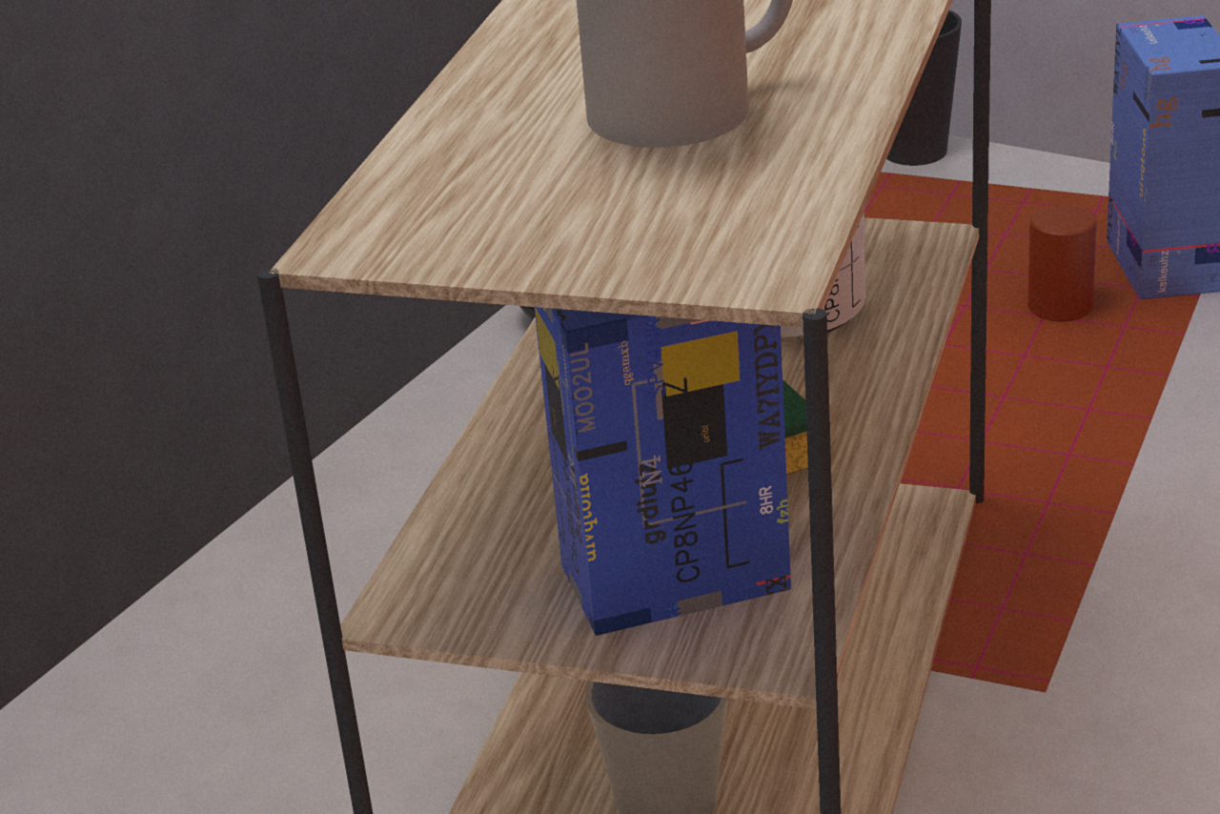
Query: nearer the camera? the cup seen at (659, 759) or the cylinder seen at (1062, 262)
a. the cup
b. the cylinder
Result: a
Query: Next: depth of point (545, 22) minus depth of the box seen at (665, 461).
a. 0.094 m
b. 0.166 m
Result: b
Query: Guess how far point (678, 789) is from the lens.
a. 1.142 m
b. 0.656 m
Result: a
